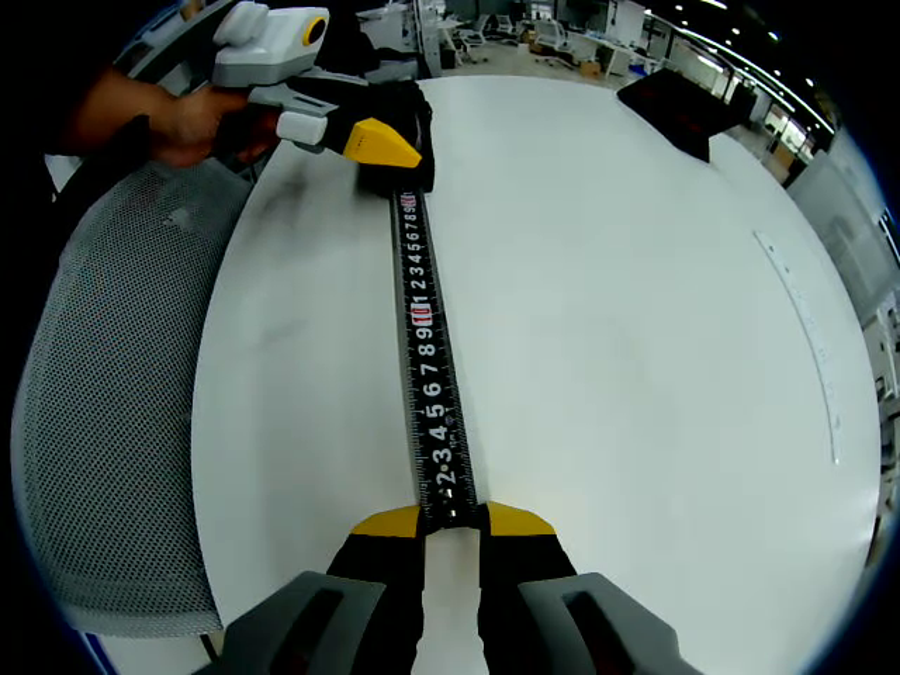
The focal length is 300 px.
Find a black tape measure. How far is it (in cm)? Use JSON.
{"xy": [436, 425], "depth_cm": 11.8}
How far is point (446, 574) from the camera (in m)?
0.114
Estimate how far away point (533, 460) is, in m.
0.133
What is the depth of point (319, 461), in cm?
13.7
